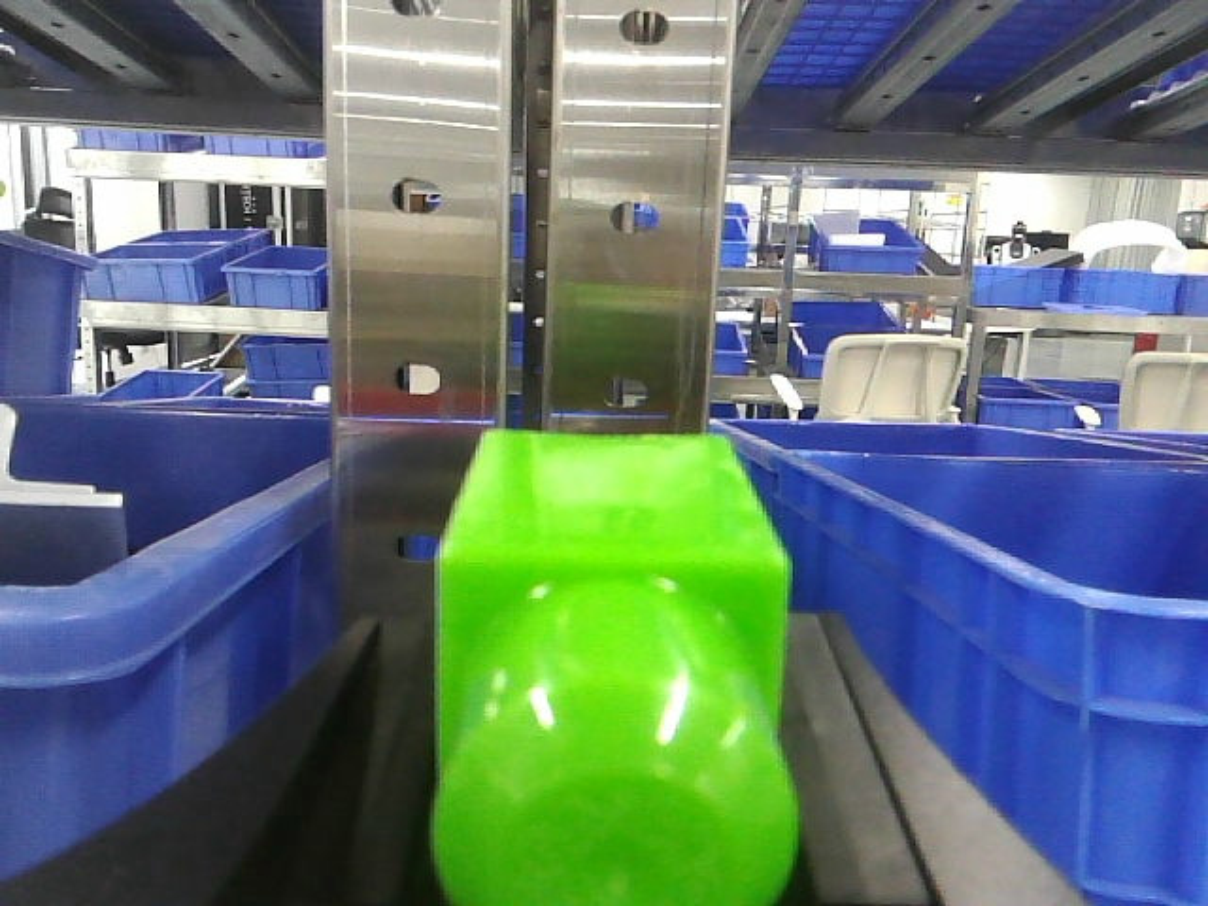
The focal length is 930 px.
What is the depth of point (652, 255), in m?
0.27
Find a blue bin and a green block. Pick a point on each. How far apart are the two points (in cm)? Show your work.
Blue bin: pixel (982, 587), depth: about 29.7 cm
Green block: pixel (608, 548), depth: about 8.7 cm
Offset in the image plane: about 13.3 cm
Depth offset = 29.7 - 8.7 = 21.0 cm
Total distance = sqrt(offset in the image plane^2 + depth offset^2) = sqrt(13.3^2 + 21.0^2) = 24.9 cm
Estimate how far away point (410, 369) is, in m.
0.24
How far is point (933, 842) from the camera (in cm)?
7.5
